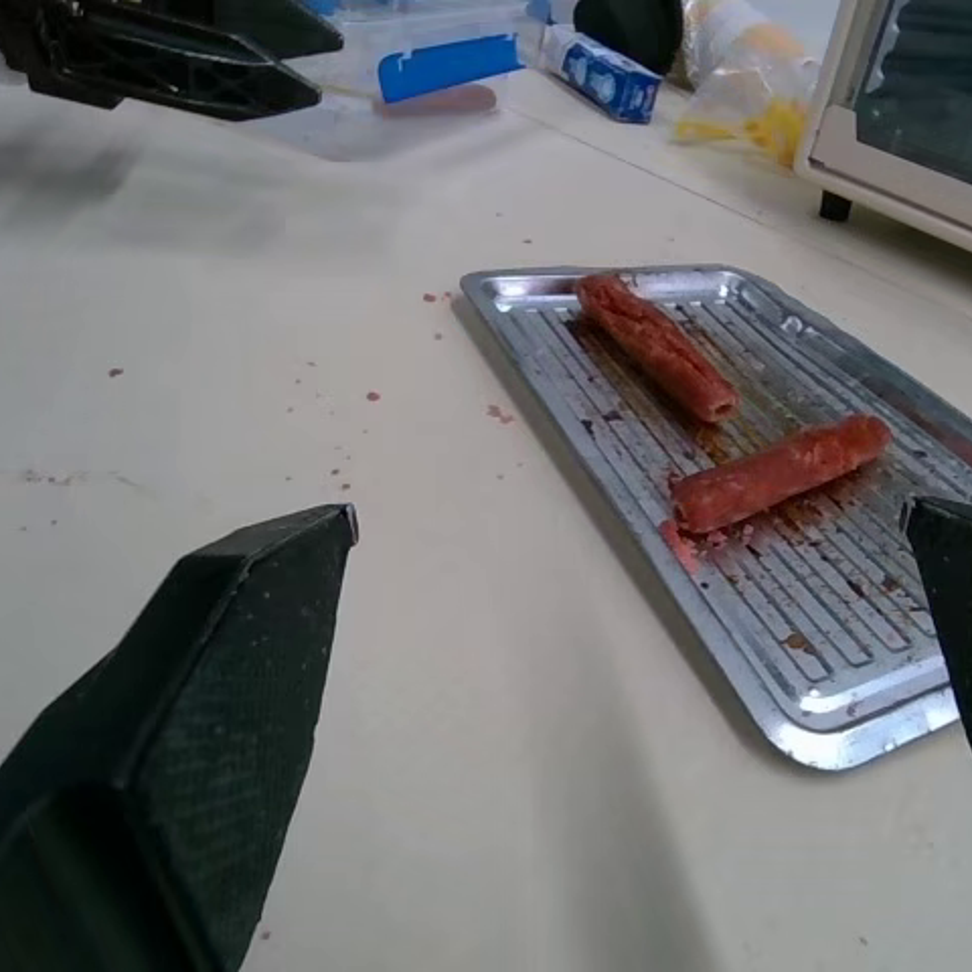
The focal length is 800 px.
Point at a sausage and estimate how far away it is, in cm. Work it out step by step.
Position in the image: (646, 335)
Edge pixels: (638, 365), (676, 326)
Span in pixels = sqrt((676 - 638)^2 + (365 - 326)^2) = 54 px
Physical span: about 1.9 cm
Depth = focal length * physical span / span in pixels = 800 * 1.9 / 54 = 28.1 cm
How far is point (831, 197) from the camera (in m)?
0.498
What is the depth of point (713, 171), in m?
0.551
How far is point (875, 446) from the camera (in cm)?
26.2
